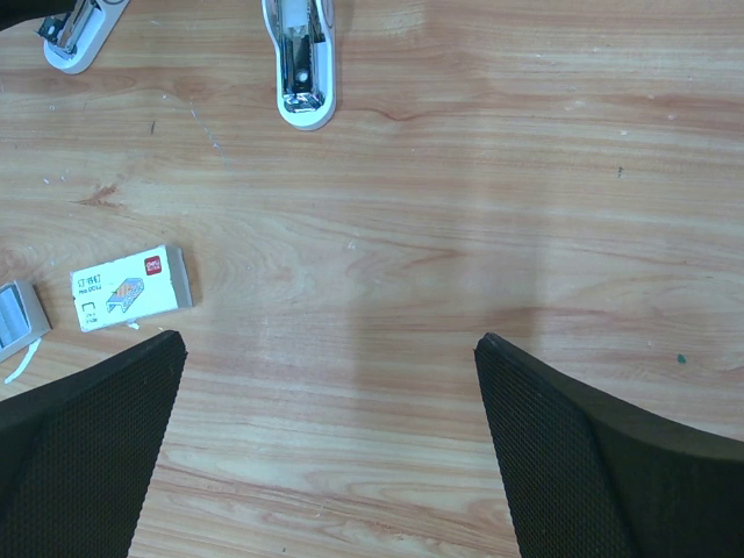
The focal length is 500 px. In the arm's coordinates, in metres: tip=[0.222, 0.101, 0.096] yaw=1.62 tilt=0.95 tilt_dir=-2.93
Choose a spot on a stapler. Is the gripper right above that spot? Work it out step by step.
Stapler: pixel (316, 99)
Where the gripper would land: (376, 330)
Error right in the picture ≈ -0.024 m
Error up in the picture ≈ 0.105 m
Picture right, in the arm's axes = (cos(yaw), sin(yaw)) = (cos(1.62), sin(1.62)) = (-0.049, 0.999)
Picture up, in the arm's axes = (-sin(yaw), cos(yaw)) = (-0.999, -0.049)
Move = error right × picture right + error up × picture up = -0.024 × (-0.049, 0.999) + 0.105 × (-0.999, -0.049) = (-0.104, -0.029) m
Goal = tip + move = (0.222, 0.101) + (-0.104, -0.029) = (0.118, 0.072) m
Length of the move = √((-0.104)² + (-0.029)²) = 0.108 m
Lined up (within 0.02 m)? 0.108 ≥ 0.02, so no
